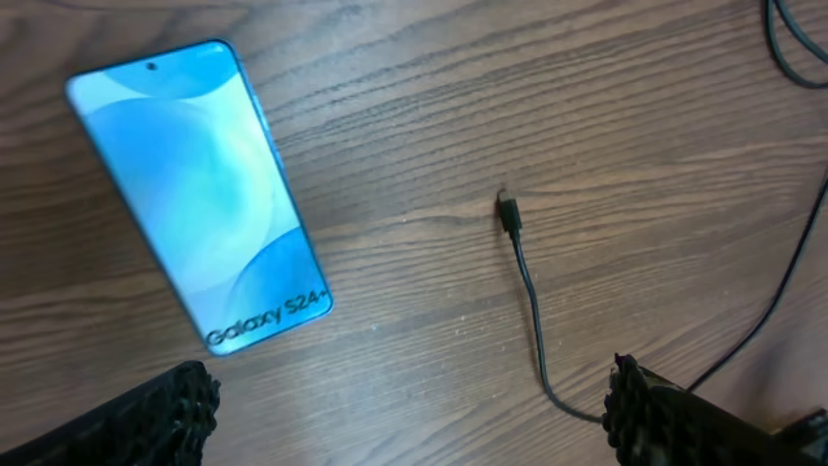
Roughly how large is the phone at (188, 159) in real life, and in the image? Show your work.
True size ≈ 15.4 cm
Opposite edges: (144, 59), (268, 337)
Size in pixels = √((268 − 144)² + (337 − 59)²) = 304 px
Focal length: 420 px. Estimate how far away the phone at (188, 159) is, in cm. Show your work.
Depth = focal length × true size / size in pixels = 420 × 15.4 / 304 = 21.3 cm
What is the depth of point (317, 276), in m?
0.245
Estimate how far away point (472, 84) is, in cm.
25.7
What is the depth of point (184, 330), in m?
0.236
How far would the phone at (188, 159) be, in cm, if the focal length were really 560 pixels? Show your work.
Depth = focal length × true size / size in pixels = 560 × 15.4 / 304 = 28.4 cm
